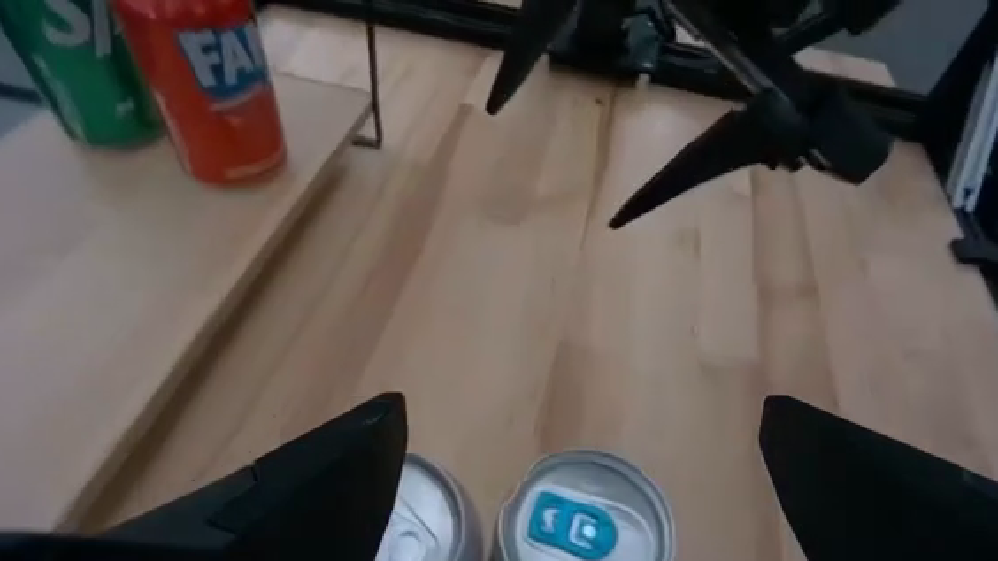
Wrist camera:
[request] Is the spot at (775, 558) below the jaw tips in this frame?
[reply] Yes.
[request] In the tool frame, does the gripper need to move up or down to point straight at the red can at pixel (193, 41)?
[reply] Up.
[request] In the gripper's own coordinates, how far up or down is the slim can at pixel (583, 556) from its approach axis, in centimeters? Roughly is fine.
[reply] Down 6 centimeters.
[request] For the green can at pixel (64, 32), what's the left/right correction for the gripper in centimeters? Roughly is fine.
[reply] Left 27 centimeters.
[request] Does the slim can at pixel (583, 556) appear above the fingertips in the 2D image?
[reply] No.
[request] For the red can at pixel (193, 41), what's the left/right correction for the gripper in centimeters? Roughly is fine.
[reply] Left 19 centimeters.
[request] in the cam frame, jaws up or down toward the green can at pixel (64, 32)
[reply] Up.
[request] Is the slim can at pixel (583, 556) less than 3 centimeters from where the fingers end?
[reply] No.
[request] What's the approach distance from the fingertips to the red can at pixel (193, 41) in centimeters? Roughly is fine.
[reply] Roughly 22 centimeters.
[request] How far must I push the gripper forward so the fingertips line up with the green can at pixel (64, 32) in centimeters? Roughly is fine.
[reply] Roughly 25 centimeters.
